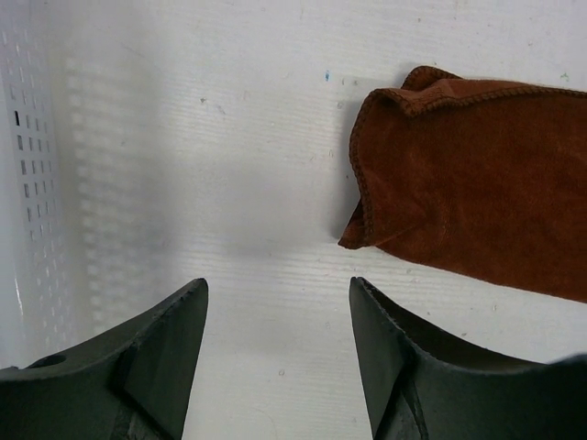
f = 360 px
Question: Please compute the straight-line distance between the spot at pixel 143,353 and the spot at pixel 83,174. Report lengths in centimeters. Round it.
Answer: Roughly 17 cm

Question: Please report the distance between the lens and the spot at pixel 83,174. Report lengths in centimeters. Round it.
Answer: Roughly 22 cm

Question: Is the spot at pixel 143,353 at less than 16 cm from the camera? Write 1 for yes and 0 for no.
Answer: 1

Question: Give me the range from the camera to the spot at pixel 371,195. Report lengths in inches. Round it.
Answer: Roughly 8 in

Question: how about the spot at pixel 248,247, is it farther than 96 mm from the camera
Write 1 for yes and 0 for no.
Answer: 1

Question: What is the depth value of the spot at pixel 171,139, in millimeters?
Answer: Roughly 218 mm

